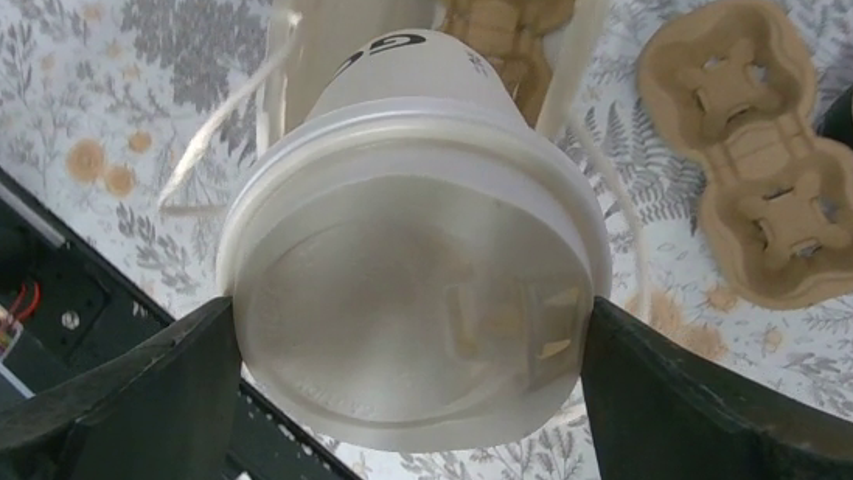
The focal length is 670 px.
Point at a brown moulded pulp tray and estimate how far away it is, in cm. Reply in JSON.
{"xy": [797, 224], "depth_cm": 47.9}
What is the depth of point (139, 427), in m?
0.09
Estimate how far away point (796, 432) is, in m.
0.07
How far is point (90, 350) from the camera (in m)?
0.58
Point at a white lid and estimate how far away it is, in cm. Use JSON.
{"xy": [414, 247], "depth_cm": 13.0}
